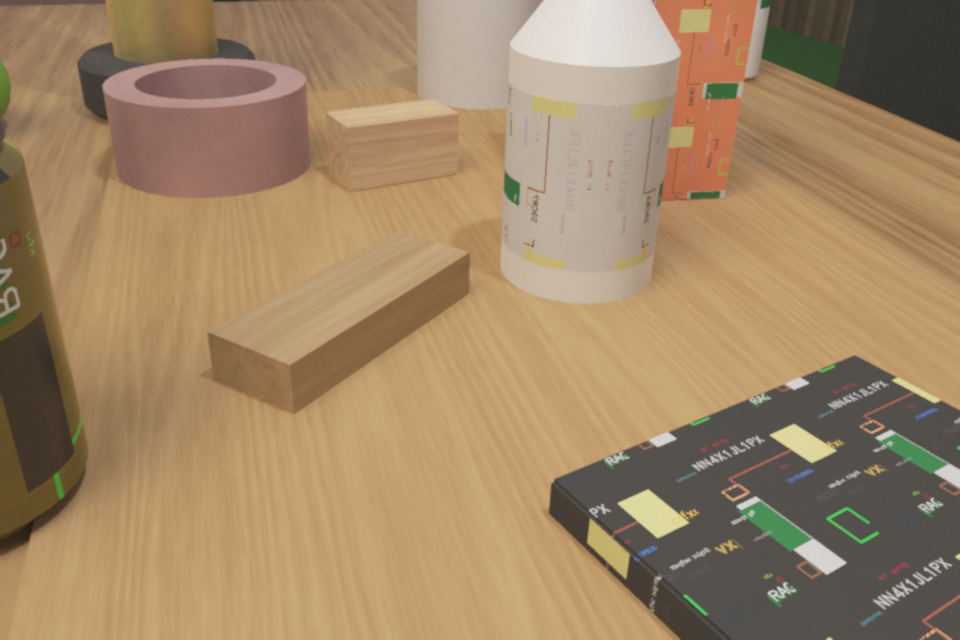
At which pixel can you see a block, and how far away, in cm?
[337, 320], 32.1 cm

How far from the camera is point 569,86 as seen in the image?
0.339 meters

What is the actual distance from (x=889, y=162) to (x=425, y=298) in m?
0.362

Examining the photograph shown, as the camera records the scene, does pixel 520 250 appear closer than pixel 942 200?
Yes

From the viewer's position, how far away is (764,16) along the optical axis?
28.18 inches

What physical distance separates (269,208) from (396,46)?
15.98 inches

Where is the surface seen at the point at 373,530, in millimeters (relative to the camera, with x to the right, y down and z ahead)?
(-30, 60, 255)

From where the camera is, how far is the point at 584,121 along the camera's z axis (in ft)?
1.126

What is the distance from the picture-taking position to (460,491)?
0.271 meters

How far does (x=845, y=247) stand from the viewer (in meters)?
0.441

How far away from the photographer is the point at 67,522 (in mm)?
254

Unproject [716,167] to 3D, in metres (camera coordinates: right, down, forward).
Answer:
(0.128, -0.082, 0.484)

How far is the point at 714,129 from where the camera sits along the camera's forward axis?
18.64 inches

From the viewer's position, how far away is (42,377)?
23.9 cm

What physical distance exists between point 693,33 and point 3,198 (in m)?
0.339

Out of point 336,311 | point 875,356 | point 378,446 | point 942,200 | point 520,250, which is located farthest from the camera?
point 942,200

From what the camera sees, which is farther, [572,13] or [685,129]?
[685,129]

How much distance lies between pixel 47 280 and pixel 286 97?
10.24 inches
